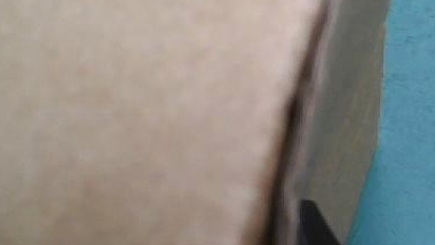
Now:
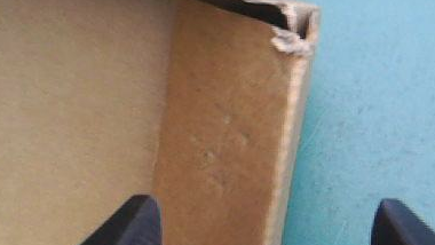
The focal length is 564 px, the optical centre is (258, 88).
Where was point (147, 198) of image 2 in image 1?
on the gripper
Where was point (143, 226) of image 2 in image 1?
on the gripper
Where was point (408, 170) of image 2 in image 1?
out of view
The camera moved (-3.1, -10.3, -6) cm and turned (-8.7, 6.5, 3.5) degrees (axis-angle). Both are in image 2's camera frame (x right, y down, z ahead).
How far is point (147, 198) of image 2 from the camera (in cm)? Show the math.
Same point in image 1: it moves with the camera, so can't triangulate
Depth: about 11.4 cm
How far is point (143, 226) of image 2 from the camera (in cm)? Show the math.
Same point in image 1: it moves with the camera, so can't triangulate
Depth: about 10.4 cm
